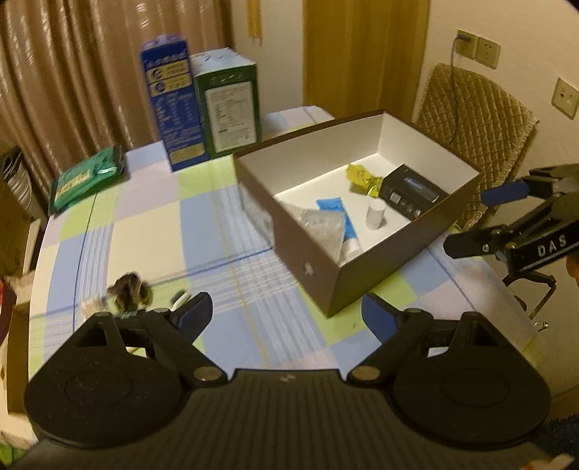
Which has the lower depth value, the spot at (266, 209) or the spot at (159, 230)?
The spot at (266, 209).

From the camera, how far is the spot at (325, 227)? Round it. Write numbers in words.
Thirty-three centimetres.

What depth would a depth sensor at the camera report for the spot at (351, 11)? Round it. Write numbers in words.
Fifty-six centimetres.

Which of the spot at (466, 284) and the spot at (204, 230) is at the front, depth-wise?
The spot at (466, 284).

